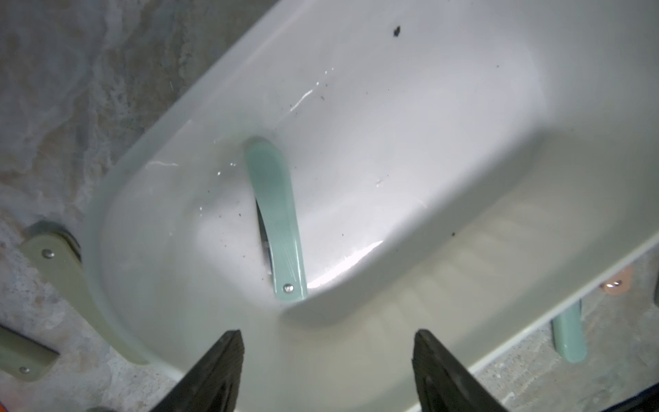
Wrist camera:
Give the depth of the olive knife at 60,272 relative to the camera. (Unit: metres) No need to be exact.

0.14 metres

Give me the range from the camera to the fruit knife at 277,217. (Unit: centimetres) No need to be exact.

13 centimetres

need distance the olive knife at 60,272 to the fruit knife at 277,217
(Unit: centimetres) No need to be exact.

14 centimetres

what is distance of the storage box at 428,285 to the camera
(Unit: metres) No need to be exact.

0.17 metres

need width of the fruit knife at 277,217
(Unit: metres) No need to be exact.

0.02 metres

